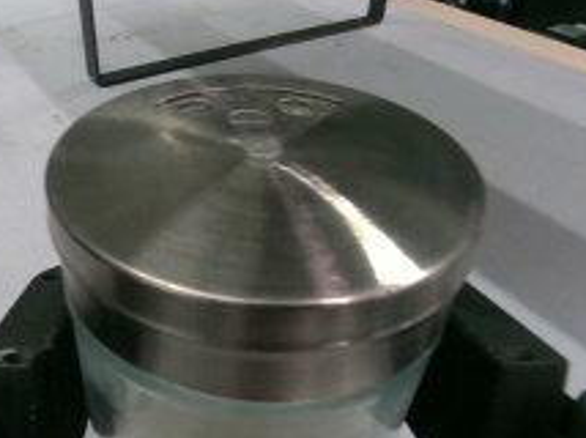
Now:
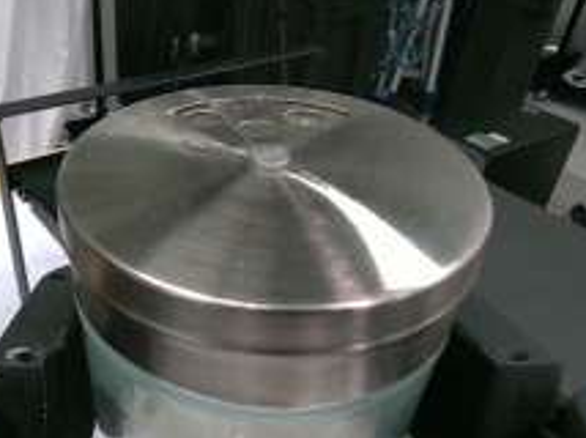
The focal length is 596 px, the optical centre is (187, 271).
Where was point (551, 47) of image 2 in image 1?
out of view
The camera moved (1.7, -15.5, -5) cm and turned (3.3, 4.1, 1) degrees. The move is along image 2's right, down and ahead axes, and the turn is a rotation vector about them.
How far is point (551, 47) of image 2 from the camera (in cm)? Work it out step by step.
Same point in image 1: out of view, so can't triangulate
Estimated depth ≈ 273.3 cm
